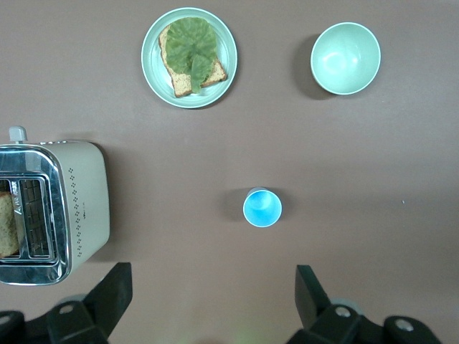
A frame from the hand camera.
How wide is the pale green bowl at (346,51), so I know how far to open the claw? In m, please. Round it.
~0.13 metres
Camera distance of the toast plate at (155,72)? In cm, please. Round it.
~59 centimetres
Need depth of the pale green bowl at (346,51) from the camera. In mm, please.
~569 millimetres
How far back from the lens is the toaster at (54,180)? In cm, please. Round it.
~46 centimetres
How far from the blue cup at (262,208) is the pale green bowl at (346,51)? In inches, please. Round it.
~15 inches
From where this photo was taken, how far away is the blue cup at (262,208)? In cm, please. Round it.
~62 centimetres
